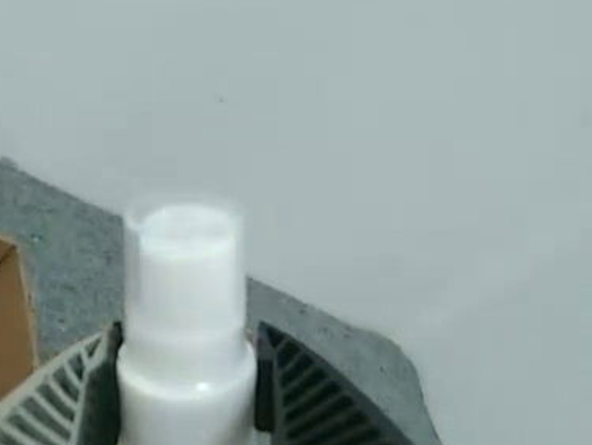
> In this picture, how far from the camera is the point at (200, 330)? (Unit: centimetres) Number only.
11.5
> What's the length of the vector from the point at (520, 430) to the point at (73, 22)? (Unit: centimetres) Number only.
61.2
> What depth does the camera see the point at (427, 147) at? (Unit: centimetres) Number only.
74.1
